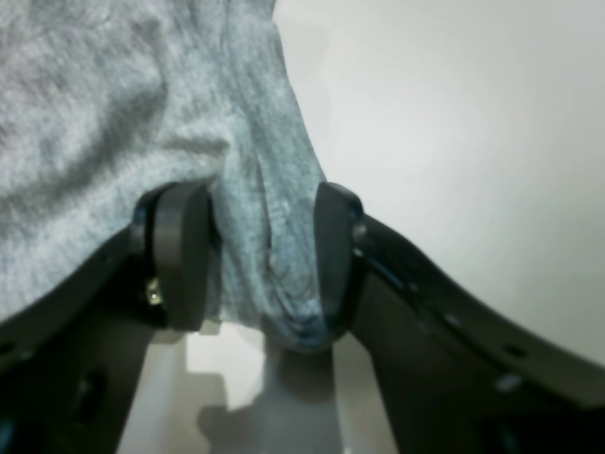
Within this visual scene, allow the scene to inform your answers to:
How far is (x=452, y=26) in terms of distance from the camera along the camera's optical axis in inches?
5.78

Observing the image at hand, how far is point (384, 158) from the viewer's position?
13.5 cm

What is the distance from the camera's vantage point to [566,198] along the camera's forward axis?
13.9 centimetres

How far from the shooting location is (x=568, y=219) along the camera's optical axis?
0.453 feet

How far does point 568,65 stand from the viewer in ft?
0.49

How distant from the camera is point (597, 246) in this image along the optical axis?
13.8 centimetres

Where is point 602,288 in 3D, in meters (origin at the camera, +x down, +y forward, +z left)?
(0.023, 0.135, -0.112)

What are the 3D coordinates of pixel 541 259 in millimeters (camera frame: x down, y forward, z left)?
(12, 134, -89)

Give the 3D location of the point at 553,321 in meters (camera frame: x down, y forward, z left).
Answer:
(0.035, 0.131, -0.091)

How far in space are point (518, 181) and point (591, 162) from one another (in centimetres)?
3.2

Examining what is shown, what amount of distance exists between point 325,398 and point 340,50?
0.13 meters

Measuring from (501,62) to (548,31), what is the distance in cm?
2.7

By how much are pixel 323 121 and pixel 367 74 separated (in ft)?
0.09

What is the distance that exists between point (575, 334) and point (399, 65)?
12.0cm

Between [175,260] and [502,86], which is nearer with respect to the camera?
[175,260]

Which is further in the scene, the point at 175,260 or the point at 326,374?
the point at 326,374

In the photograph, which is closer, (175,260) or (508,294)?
(175,260)

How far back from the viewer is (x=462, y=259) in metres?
0.13

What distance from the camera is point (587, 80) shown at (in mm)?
149

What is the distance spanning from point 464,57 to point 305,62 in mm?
65

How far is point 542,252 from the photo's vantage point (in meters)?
0.14
